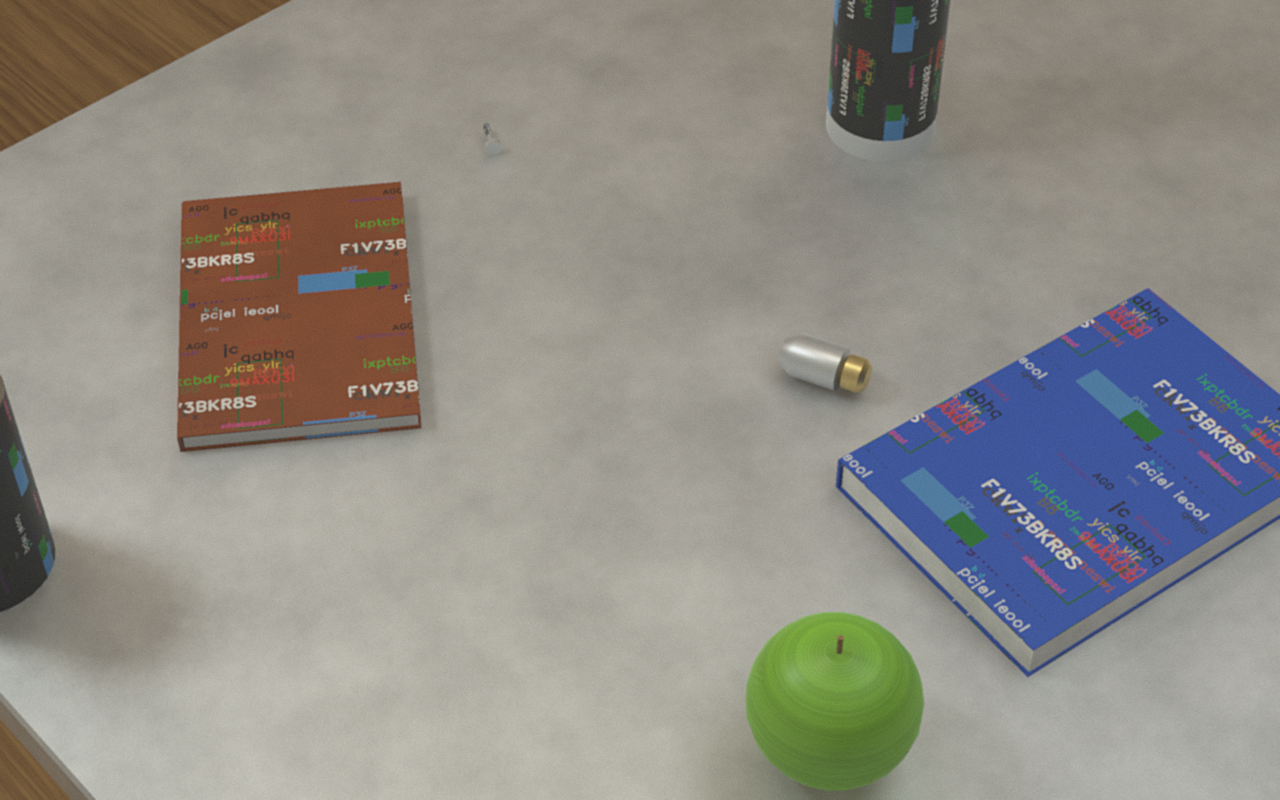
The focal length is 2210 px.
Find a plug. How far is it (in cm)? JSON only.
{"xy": [824, 363], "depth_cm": 111.1}
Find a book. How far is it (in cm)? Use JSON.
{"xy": [1078, 478], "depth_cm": 105.6}
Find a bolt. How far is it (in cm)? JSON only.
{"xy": [491, 141], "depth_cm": 124.5}
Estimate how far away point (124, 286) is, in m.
1.181
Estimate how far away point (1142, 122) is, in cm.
126.7
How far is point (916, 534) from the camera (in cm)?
103.3
